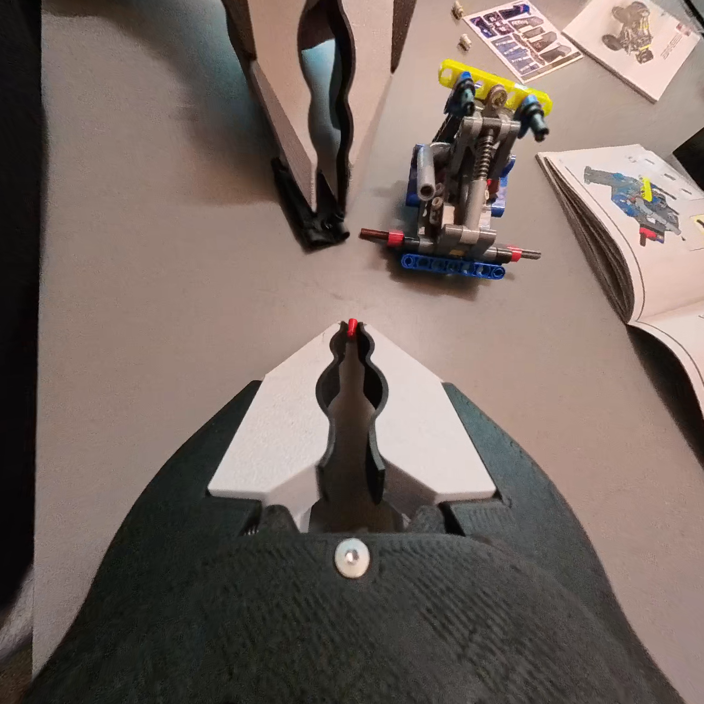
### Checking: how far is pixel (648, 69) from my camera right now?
Approx. 0.269 m.

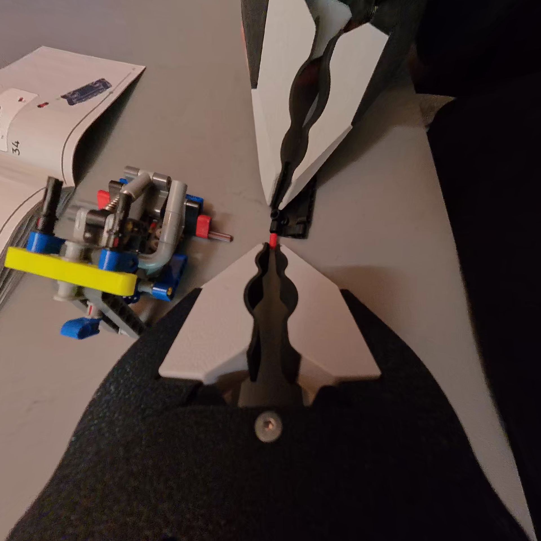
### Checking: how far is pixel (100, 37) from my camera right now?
Approx. 0.217 m.

